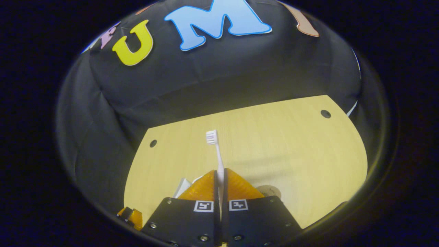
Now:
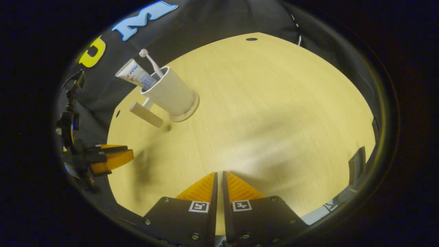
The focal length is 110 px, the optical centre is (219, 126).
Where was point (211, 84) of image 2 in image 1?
[294, 179]
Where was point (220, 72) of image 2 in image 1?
[303, 164]
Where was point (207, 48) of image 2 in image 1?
[283, 108]
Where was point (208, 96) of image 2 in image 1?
[291, 193]
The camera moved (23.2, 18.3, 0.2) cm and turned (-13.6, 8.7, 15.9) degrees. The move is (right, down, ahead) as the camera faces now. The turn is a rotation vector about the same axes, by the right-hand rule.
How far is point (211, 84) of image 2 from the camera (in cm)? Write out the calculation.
Same point in image 1: (294, 179)
Lens distortion: too large to triangulate
Estimated depth ~ 28.7 cm
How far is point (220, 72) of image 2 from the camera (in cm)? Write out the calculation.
Same point in image 1: (303, 164)
Lens distortion: too large to triangulate
Estimated depth ~ 29.9 cm
